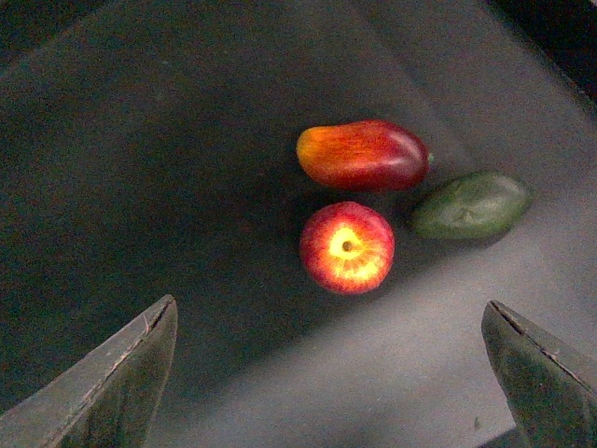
Prompt: If the photo were rotated a quarter turn clockwise, would the dark green fruit located at (471,204) end up nearer the bottom or top?
Response: Bottom.

Prompt: Sorting the dark green fruit located at (471,204) and the red apple by pixel x in ascending order, which comes first, the dark green fruit located at (471,204) or the red apple?
Response: The red apple.

